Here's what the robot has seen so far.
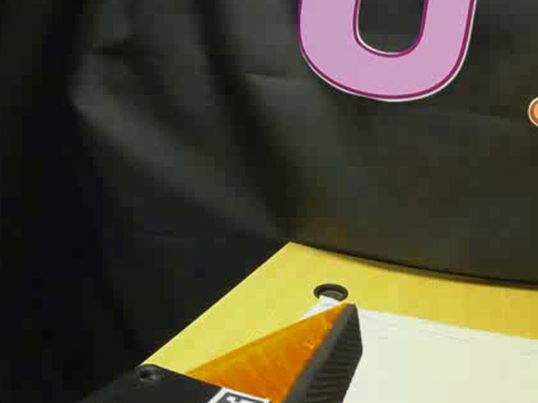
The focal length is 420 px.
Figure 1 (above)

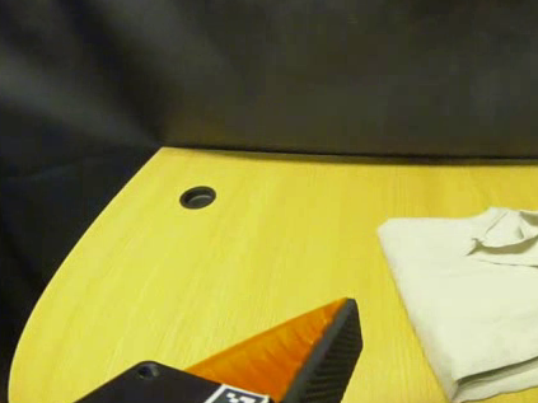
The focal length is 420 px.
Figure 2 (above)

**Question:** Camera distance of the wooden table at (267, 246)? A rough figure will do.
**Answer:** 47cm

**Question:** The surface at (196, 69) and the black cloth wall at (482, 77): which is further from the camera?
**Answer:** the surface at (196, 69)

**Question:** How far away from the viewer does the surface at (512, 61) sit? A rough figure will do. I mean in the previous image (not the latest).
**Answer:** 45cm

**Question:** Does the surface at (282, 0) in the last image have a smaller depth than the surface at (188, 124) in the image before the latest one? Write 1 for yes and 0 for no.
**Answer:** 1

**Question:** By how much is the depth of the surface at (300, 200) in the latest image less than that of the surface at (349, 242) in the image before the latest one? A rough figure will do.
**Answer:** 17cm

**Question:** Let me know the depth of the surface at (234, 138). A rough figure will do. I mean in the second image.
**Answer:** 59cm

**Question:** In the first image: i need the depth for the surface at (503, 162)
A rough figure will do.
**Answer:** 51cm

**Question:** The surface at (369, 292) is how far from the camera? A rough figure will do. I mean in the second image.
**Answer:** 39cm

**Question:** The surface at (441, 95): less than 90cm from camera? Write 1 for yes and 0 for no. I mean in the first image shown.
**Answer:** 1

